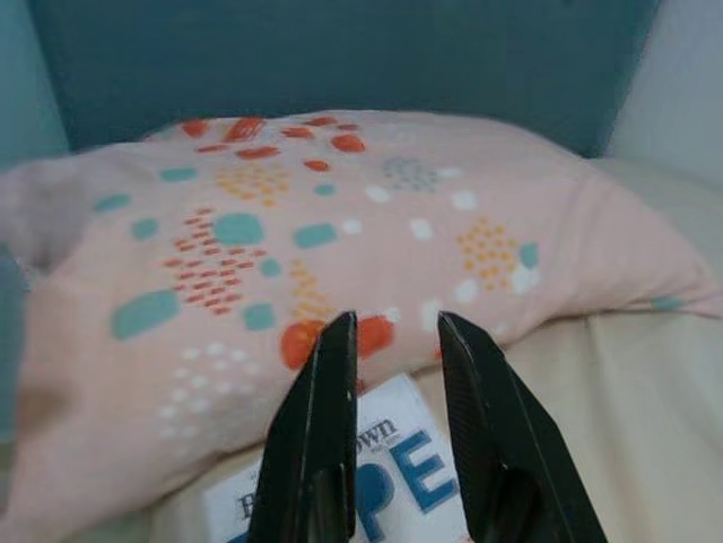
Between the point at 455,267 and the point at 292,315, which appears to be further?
the point at 455,267

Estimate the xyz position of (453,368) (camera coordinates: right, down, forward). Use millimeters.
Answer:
(19, 21, 95)

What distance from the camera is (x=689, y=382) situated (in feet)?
1.247

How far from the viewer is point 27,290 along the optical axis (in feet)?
0.904

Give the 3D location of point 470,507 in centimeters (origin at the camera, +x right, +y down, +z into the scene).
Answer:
(1.9, 4.2, 8.1)

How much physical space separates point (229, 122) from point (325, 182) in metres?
0.153

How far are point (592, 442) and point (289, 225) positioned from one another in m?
0.261

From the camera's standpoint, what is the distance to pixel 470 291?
0.336 meters

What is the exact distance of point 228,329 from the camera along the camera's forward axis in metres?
0.262

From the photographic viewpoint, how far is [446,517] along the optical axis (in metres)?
0.239

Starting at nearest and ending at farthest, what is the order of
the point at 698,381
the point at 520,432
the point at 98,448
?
1. the point at 520,432
2. the point at 98,448
3. the point at 698,381

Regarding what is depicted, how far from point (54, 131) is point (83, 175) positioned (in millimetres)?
243

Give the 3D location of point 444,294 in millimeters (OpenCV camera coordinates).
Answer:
(58, 20, 325)

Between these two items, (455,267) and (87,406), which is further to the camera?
(455,267)

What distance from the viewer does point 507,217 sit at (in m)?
0.378

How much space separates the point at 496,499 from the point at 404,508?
199mm

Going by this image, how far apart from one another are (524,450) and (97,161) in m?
0.406

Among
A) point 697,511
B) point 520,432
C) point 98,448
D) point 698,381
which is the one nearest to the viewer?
point 520,432

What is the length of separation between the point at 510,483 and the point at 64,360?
25.4 centimetres

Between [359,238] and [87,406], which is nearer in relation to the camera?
[87,406]

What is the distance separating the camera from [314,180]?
339mm

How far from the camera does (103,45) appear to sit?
0.441 metres

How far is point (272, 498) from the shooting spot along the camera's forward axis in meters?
0.065
